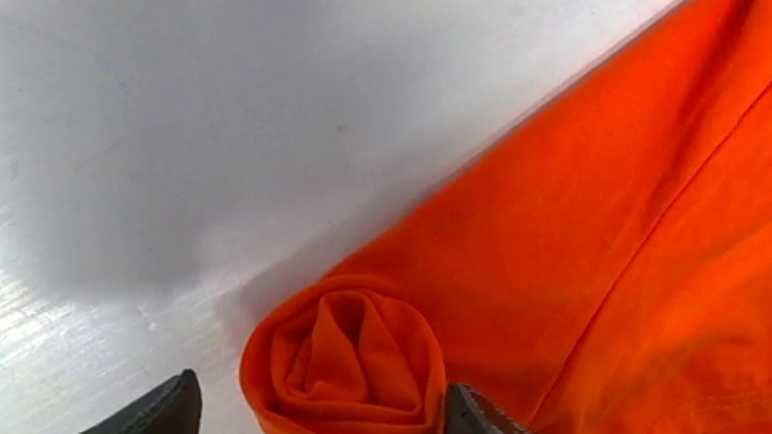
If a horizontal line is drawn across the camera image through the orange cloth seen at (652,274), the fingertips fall below it.
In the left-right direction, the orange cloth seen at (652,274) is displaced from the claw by 0.105 metres right.
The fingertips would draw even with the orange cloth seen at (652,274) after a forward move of 0.066 metres.
